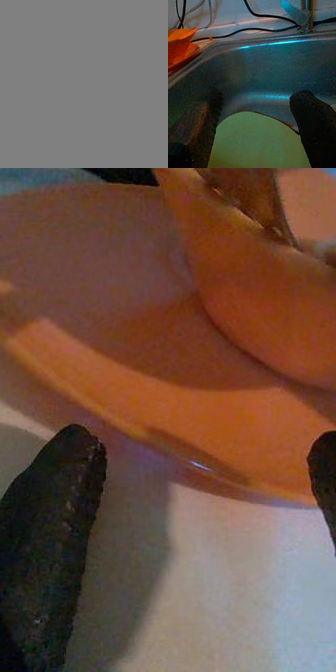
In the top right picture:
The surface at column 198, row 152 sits 60 millimeters from the camera.
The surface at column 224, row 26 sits 466 millimeters from the camera.
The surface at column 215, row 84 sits 370 millimeters from the camera.
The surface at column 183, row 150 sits 52 millimeters from the camera.
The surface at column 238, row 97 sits 409 millimeters from the camera.
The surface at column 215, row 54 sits 374 millimeters from the camera.
